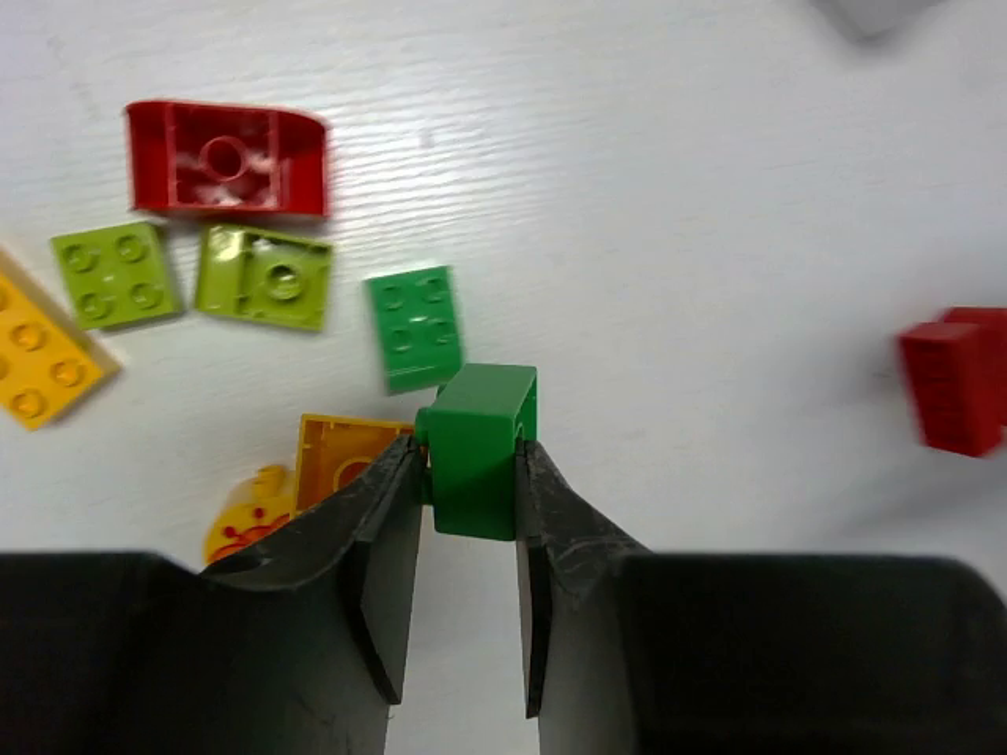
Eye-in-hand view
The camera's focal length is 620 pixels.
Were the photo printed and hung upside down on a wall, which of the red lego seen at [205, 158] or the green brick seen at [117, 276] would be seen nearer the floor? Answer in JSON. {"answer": "the red lego"}
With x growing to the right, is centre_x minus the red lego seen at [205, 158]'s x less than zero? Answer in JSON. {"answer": "no"}
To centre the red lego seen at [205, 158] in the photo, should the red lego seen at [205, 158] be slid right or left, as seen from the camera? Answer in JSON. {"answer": "right"}
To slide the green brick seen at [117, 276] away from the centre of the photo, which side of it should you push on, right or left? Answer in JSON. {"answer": "right"}
